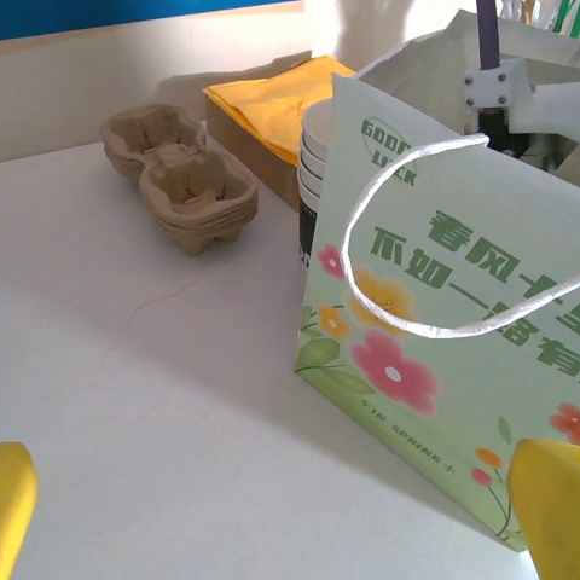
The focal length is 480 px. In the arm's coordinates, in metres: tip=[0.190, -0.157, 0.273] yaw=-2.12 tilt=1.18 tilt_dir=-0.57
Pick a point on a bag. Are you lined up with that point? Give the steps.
Bag: at (454, 352)
Going straight down, the gripper lands: below the image
Error right in the image ~ 0.107 m
Error up in the image ~ 0.110 m
Image right, in the arm's axes = (cos(yaw), sin(yaw)) = (cos(-2.12), sin(-2.12)) = (-0.522, -0.853)
Image up, in the arm's axes = (-sin(yaw), cos(yaw)) = (0.853, -0.522)
Move = error right * image right + error up * image up = 0.107 * (-0.522, -0.853) + 0.110 * (0.853, -0.522) = (0.038, -0.149) m
New position = tip + move = (0.190, -0.157) + (0.038, -0.149) = (0.228, -0.306) m
Distance to move = sqrt(0.038**2 + (-0.149)**2) = 0.154 m
Lined up (within 0.02 m)? 0.154 >= 0.02, so no
